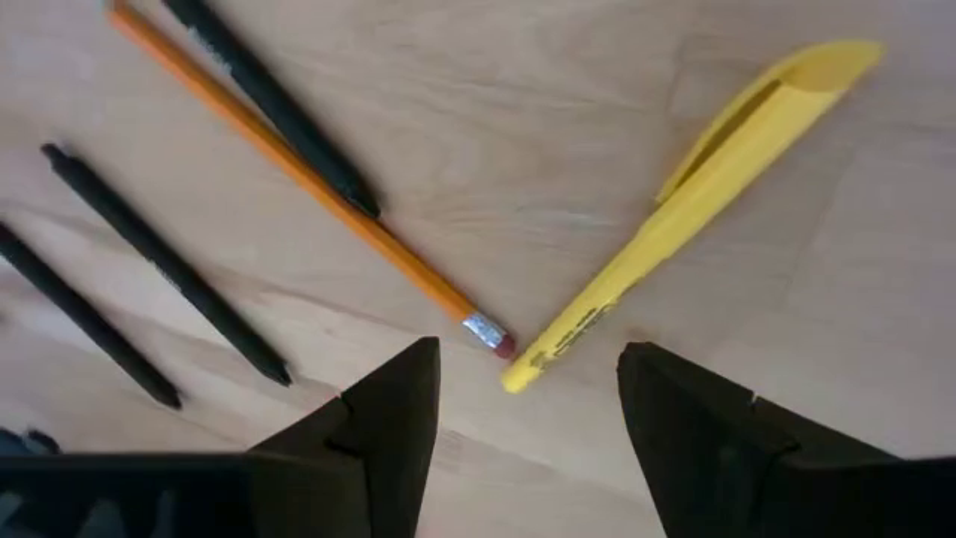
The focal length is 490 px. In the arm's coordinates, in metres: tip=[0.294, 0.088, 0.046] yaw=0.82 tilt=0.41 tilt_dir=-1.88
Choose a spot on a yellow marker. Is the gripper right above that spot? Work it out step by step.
Yellow marker: at (781, 103)
Where the gripper would land: (575, 253)
Offset right in the image ≈ 0.043 m
Offset up in the image ≈ 0.049 m
Image right, in the arm's axes = (cos(yaw), sin(yaw)) = (cos(0.82), sin(0.82)) = (0.682, 0.731)
Image up, in the arm's axes = (-sin(yaw), cos(yaw)) = (-0.731, 0.682)
Move = offset right × image right + offset up × image up = 0.043 × (0.682, 0.731) + 0.049 × (-0.731, 0.682) = (-0.006, 0.065) m
New position = tip + move = (0.294, 0.088) + (-0.006, 0.065) = (0.288, 0.153) m
Length of the move = √((-0.006)² + 0.065²) = 0.065 m
Lined up (within 0.02 m)? 0.065 ≥ 0.02, so no
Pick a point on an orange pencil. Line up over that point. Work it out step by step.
Orange pencil: at (200, 79)
Where the gripper would land: (575, 253)
Offset right in the image ≈ -0.131 m
Offset up in the image ≈ 0.044 m
Image right, in the arm's axes = (cos(yaw), sin(yaw)) = (cos(0.82), sin(0.82)) = (0.682, 0.731)
Image up, in the arm's axes = (-sin(yaw), cos(yaw)) = (-0.731, 0.682)
Move = offset right × image right + offset up × image up = -0.131 × (0.682, 0.731) + 0.044 × (-0.731, 0.682) = (-0.122, -0.066) m
New position = tip + move = (0.294, 0.088) + (-0.122, -0.066) = (0.172, 0.022) m
Length of the move = √((-0.122)² + (-0.066)²) = 0.139 m
Lined up to begin with (within 0.02 m)? 0.139 ≥ 0.02, so no
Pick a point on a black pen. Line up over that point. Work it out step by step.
Black pen: at (70, 169)
Where the gripper would land: (575, 253)
Offset right in the image ≈ -0.215 m
Offset up in the image ≈ 0.005 m
Image right, in the arm's axes = (cos(yaw), sin(yaw)) = (cos(0.82), sin(0.82)) = (0.682, 0.731)
Image up, in the arm's axes = (-sin(yaw), cos(yaw)) = (-0.731, 0.682)
Move = offset right × image right + offset up × image up = -0.215 × (0.682, 0.731) + 0.005 × (-0.731, 0.682) = (-0.150, -0.154) m
New position = tip + move = (0.294, 0.088) + (-0.150, -0.154) = (0.144, -0.066) m
Length of the move = √((-0.150)² + (-0.154)²) = 0.215 m
Lined up to begin with (within 0.02 m)? 0.215 ≥ 0.02, so no
